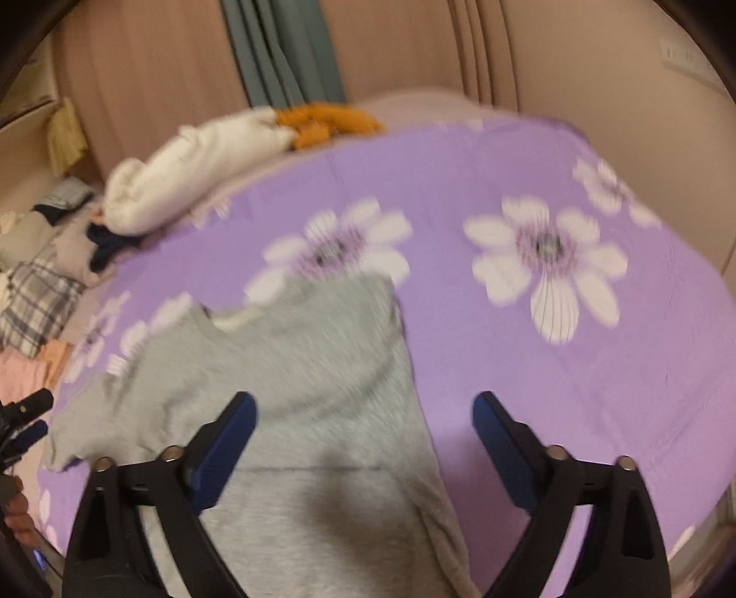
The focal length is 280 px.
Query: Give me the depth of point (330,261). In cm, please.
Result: 37.2 cm or so.
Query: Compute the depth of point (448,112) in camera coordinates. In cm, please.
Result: 66.0 cm or so.
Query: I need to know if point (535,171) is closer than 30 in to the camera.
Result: yes
